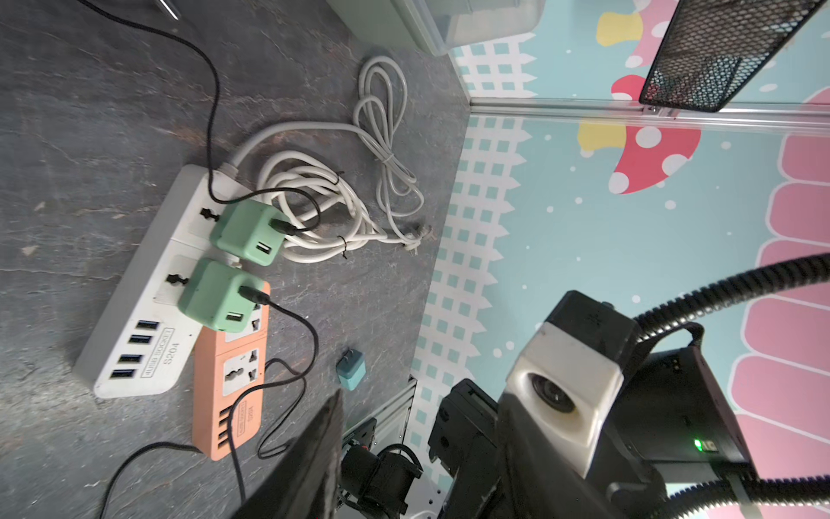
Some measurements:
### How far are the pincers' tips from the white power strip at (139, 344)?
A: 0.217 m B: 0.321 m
A

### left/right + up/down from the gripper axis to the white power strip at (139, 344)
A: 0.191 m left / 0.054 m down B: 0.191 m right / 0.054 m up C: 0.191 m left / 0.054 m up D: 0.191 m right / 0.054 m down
A

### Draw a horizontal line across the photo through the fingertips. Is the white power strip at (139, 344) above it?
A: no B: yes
B

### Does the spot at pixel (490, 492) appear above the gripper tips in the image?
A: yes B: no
B

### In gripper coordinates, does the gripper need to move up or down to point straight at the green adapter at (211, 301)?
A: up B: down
B

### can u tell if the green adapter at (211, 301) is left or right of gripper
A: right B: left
B

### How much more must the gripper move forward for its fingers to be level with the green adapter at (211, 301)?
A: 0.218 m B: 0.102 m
B

